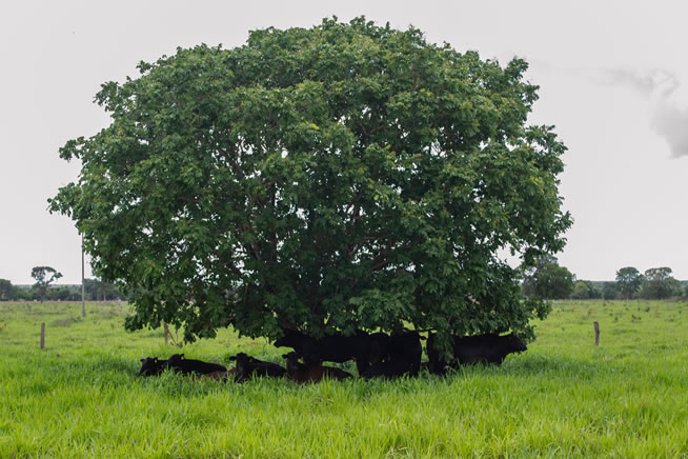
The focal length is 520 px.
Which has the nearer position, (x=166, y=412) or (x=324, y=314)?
(x=166, y=412)

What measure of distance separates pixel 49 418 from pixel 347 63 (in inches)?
370

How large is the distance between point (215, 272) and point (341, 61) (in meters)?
5.81

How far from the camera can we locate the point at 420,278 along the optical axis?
11758 mm

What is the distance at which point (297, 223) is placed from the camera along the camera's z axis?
12.5 meters

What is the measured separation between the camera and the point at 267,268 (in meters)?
12.4

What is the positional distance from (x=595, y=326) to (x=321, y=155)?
1727cm

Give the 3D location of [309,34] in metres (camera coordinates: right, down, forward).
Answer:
(-0.93, -5.33, 14.28)

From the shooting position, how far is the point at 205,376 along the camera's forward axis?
12.0 metres

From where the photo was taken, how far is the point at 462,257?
12641 millimetres

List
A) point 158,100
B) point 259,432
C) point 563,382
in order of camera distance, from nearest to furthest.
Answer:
point 259,432 → point 563,382 → point 158,100

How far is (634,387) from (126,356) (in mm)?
14354

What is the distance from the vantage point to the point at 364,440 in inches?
277

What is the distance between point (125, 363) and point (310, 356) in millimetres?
5293

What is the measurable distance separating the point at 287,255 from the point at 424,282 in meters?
3.32

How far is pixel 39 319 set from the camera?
4031 centimetres

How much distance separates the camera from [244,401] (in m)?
9.16

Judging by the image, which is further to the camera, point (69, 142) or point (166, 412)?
point (69, 142)

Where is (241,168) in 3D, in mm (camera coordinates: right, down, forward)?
(-2504, -1476, 12766)

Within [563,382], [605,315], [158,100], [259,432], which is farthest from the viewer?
[605,315]

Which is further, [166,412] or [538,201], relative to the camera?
[538,201]

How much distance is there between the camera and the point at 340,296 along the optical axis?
472 inches

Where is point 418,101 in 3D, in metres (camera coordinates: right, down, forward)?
(1.72, -2.96, 12.12)
